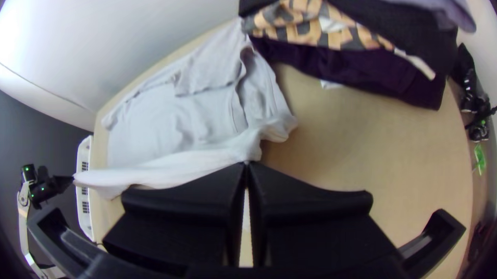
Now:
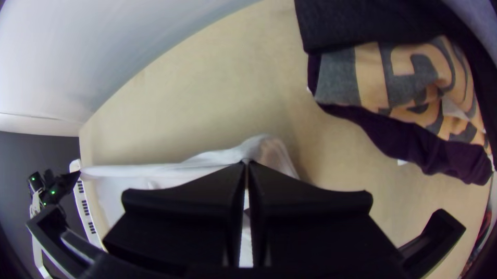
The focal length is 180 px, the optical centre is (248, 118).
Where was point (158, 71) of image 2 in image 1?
[178, 56]
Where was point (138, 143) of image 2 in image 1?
[153, 101]
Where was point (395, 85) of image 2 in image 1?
[266, 11]
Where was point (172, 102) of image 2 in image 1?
[183, 71]
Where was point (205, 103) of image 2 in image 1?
[203, 68]
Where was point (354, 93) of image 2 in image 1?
[254, 21]
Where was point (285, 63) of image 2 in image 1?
hidden
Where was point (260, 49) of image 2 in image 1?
[239, 37]
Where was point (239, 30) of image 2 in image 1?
[230, 29]
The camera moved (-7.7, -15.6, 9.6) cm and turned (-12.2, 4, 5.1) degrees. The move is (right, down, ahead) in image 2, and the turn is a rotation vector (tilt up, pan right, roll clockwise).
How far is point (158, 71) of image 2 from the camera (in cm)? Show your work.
In image 1: (178, 56)
Lens distortion: too large to triangulate
Depth by eye ≈ 28.9 cm
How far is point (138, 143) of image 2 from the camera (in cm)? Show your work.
In image 1: (153, 101)
Lens distortion: too large to triangulate
Depth by eye ≈ 29.9 cm
